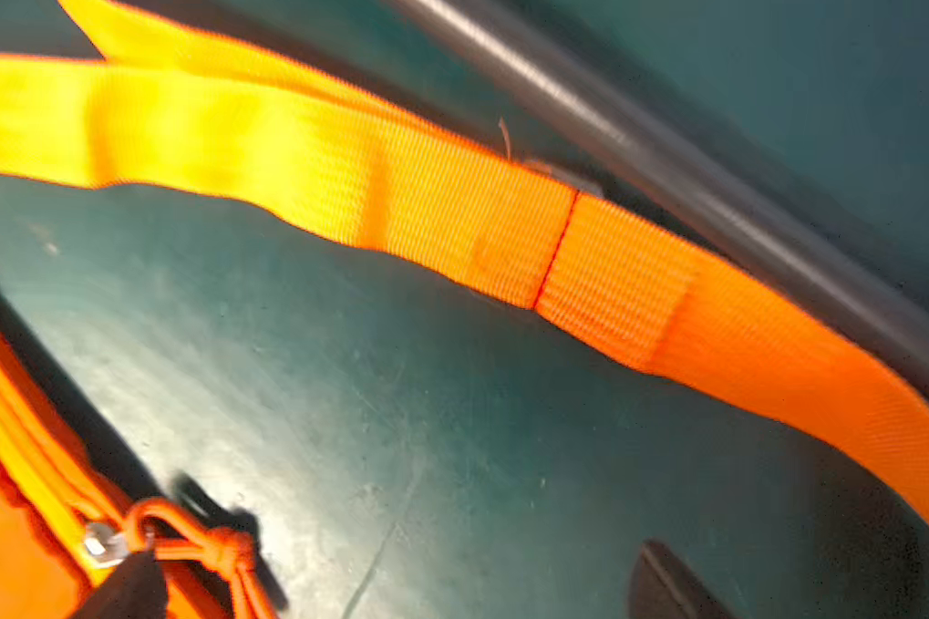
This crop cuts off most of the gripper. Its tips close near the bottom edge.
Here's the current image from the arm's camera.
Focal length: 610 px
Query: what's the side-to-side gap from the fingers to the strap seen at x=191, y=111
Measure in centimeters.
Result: Left: 5.9 centimeters
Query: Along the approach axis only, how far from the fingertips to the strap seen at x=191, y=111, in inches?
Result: Around 4.4 inches
